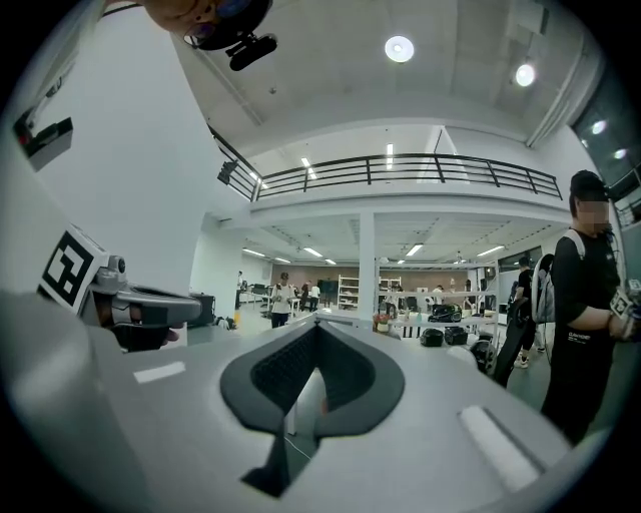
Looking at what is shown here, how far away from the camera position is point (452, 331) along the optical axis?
138.6 centimetres
